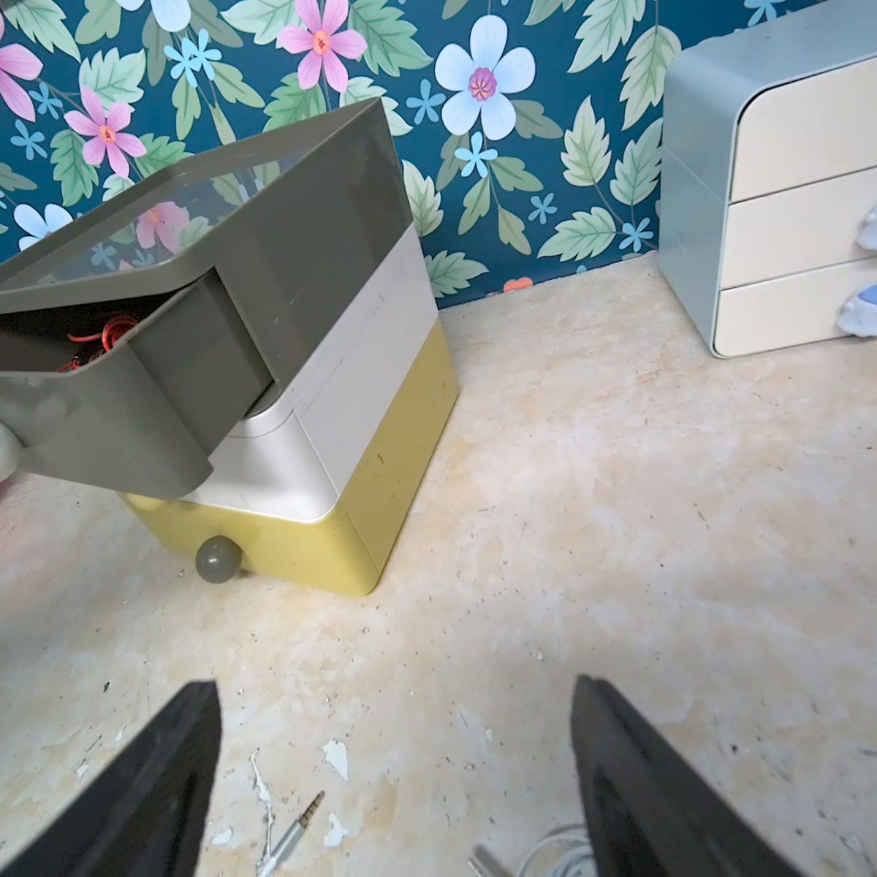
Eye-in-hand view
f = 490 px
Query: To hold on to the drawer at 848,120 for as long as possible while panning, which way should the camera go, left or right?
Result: right
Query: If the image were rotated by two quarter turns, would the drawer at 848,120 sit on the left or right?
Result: left
